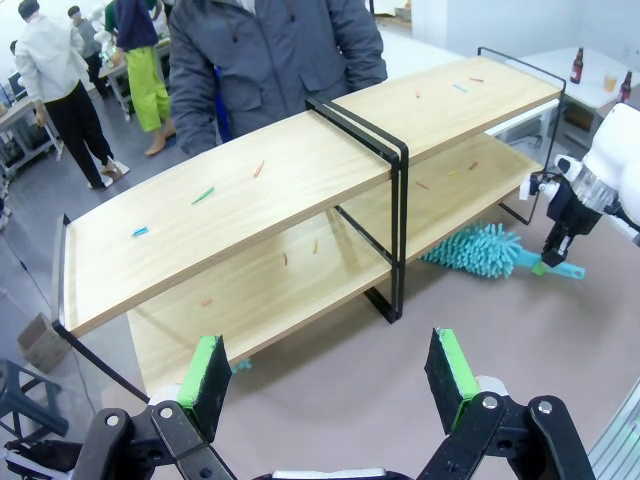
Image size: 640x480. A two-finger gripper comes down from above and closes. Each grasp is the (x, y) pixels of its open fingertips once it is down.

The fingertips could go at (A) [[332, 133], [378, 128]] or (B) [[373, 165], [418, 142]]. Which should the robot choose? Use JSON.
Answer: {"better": "A", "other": "off_balance"}

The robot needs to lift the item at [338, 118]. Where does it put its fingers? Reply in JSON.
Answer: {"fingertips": [[335, 144], [379, 121]]}

